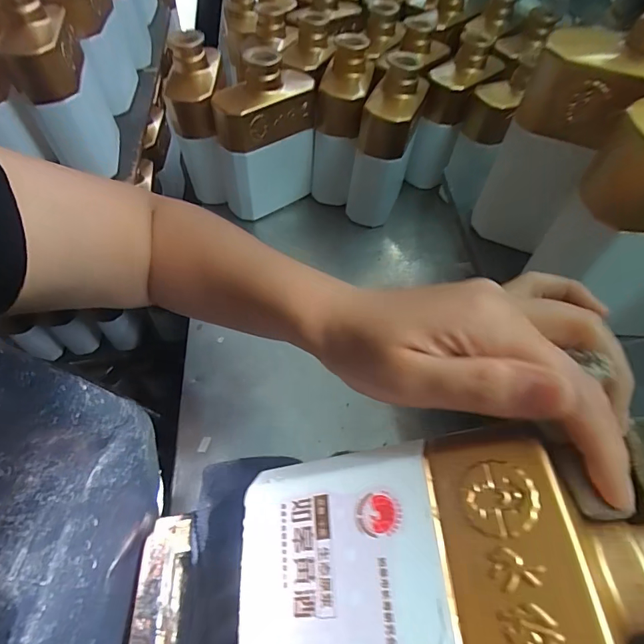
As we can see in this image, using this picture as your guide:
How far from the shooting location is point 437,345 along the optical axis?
0.164 m

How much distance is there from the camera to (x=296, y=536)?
7.24 inches

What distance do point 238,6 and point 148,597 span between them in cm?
60.6

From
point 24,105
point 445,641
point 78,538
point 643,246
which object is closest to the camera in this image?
point 445,641

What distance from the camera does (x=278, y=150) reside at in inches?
18.40

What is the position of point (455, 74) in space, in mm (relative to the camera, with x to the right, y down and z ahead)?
(145, -268, 464)

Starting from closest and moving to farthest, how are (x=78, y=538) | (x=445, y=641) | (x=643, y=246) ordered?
1. (x=445, y=641)
2. (x=78, y=538)
3. (x=643, y=246)

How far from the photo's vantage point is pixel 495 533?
15.0cm

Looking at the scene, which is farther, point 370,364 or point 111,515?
point 111,515

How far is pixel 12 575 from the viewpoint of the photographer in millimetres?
176

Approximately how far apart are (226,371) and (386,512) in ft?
0.875

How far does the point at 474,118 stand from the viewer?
0.480 metres

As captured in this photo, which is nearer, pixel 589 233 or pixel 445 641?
pixel 445 641

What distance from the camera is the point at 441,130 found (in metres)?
0.501

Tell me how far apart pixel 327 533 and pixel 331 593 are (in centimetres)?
2.2

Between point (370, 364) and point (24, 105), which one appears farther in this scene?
point (24, 105)

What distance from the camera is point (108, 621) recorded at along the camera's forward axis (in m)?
0.216

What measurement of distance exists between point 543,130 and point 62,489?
0.337 meters

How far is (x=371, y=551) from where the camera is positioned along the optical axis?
0.167 m

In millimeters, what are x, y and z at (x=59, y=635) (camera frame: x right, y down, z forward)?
(-119, 142, 188)

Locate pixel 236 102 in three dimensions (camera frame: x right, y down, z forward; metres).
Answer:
(-0.083, -0.212, 0.411)

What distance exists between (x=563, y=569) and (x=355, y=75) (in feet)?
1.491

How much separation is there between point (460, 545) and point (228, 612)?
0.139 meters
